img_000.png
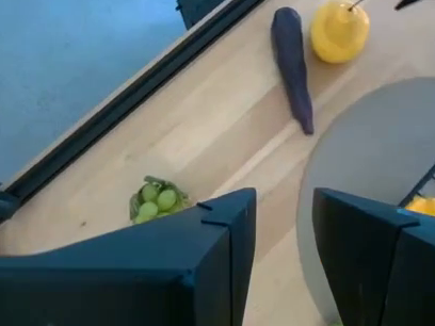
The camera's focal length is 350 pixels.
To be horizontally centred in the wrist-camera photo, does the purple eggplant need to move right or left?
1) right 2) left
2) left
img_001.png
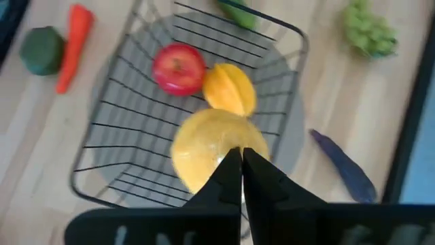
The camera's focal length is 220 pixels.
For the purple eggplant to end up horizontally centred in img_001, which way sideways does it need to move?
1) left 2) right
1) left
